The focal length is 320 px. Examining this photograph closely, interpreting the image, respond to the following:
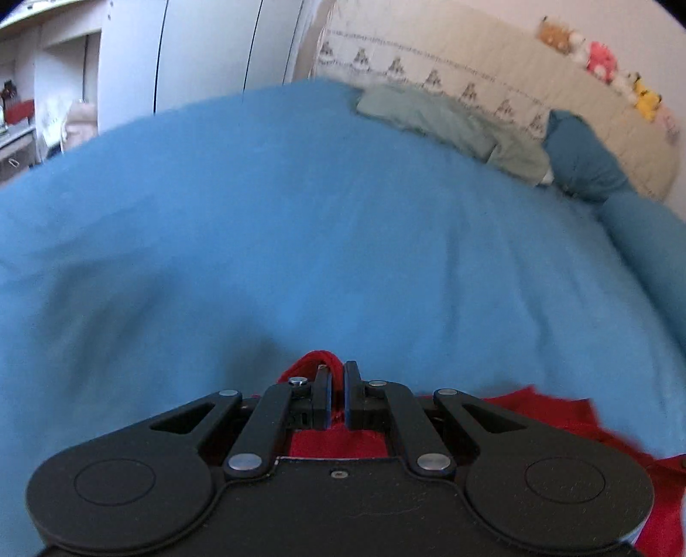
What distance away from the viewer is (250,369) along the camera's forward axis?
0.187 m

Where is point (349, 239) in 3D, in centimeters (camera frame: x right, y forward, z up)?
(0.9, 31.6, 6.0)

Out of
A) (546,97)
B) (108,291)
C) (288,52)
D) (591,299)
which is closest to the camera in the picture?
(108,291)

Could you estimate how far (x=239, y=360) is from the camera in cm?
19.0

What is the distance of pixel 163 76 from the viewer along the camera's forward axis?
60.1 centimetres

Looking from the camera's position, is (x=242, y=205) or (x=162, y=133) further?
(x=162, y=133)

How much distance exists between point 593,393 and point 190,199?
0.475 m

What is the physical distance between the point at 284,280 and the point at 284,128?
0.428 meters

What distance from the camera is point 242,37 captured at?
2.668ft

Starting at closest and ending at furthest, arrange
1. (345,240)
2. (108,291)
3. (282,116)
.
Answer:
(108,291) < (345,240) < (282,116)

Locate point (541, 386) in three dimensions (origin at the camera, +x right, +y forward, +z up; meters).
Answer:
(0.180, 0.234, -0.079)

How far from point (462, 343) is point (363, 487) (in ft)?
0.718

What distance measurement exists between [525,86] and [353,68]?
0.727 metres

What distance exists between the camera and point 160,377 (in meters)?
0.164

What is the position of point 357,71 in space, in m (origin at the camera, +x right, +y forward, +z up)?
(0.072, 1.089, 0.957)

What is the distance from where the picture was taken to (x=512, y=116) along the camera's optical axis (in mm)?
999

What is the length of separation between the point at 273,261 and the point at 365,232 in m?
0.118

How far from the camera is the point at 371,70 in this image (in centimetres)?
107.2

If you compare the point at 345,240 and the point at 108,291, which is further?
the point at 345,240

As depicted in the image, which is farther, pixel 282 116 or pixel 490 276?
pixel 282 116

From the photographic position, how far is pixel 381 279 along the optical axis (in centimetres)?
28.3

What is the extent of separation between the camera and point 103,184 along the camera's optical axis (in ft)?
0.920

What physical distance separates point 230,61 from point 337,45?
19.77 inches
